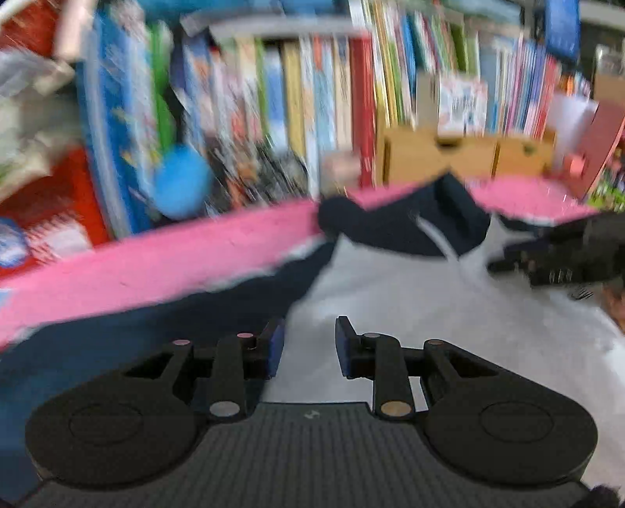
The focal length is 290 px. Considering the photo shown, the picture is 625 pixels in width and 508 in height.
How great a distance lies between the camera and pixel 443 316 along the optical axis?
0.198m

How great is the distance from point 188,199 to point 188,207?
0.010 meters

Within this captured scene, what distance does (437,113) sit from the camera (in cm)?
36.8

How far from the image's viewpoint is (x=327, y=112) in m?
0.361

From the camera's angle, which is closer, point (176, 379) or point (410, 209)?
point (176, 379)

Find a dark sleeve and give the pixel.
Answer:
(116,351)

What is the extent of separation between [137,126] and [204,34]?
13.1 centimetres

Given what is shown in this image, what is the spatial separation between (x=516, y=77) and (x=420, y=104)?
25.1 centimetres

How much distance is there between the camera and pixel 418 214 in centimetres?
30.4

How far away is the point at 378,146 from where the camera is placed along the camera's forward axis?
0.375 meters

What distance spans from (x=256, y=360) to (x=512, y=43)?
0.648 meters

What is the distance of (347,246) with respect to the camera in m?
0.259

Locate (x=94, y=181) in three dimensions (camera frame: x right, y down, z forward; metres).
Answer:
(-0.242, -0.079, 0.252)

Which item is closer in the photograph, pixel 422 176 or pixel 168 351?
pixel 168 351

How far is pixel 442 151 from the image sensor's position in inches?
15.52

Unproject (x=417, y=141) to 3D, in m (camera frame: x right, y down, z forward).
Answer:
(0.153, -0.159, 0.378)

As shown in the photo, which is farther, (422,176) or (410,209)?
(422,176)

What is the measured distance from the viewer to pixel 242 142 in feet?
1.117
